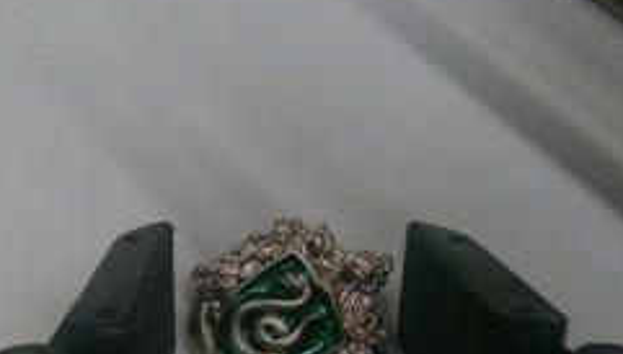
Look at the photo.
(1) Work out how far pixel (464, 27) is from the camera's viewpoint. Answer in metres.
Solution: 0.149 meters.
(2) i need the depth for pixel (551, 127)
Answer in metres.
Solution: 0.138 meters.
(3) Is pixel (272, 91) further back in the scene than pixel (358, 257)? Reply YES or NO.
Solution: YES.
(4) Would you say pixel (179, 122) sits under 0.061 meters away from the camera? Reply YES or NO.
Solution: NO.
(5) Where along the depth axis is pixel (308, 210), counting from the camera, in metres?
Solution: 0.121 meters.
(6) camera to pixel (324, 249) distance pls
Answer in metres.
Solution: 0.102 meters.
